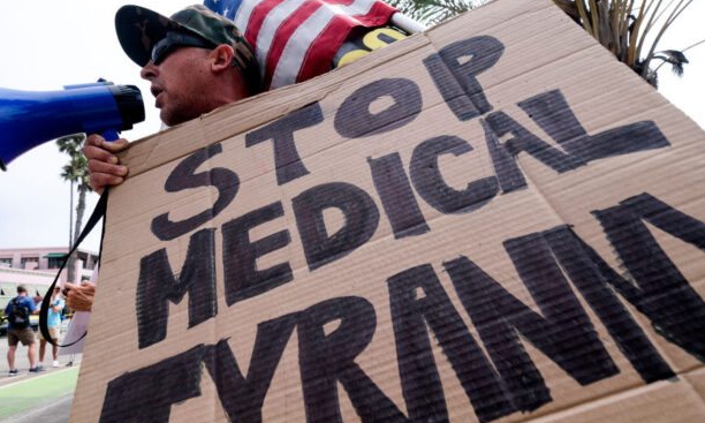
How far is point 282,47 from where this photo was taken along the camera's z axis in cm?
157

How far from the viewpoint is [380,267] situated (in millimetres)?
681

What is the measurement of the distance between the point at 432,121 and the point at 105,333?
2.61ft

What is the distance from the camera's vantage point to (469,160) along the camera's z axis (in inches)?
29.4

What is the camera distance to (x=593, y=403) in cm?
49

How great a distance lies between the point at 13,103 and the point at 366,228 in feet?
3.02

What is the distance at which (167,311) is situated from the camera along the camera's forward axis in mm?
766

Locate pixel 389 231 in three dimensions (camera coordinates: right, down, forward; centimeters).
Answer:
(7, 4, 72)

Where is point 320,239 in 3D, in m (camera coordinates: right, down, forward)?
(-0.06, 0.05, 0.76)

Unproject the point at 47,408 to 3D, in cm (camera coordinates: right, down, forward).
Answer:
(-268, 173, 339)

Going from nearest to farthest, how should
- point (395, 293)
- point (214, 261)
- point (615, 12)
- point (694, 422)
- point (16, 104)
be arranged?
point (694, 422) → point (395, 293) → point (214, 261) → point (16, 104) → point (615, 12)

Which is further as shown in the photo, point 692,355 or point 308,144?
point 308,144

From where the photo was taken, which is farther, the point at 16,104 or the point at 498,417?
the point at 16,104

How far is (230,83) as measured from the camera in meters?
1.45

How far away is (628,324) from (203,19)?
1543mm

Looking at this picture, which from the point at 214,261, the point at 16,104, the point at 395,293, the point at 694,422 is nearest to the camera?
the point at 694,422

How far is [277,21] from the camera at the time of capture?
1.64m

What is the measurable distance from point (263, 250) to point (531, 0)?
0.86m

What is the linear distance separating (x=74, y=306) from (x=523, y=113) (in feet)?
5.26

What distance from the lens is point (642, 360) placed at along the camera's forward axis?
50 centimetres

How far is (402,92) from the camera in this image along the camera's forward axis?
0.89 metres

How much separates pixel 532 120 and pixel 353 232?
0.41 meters

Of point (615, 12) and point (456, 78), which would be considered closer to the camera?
point (456, 78)
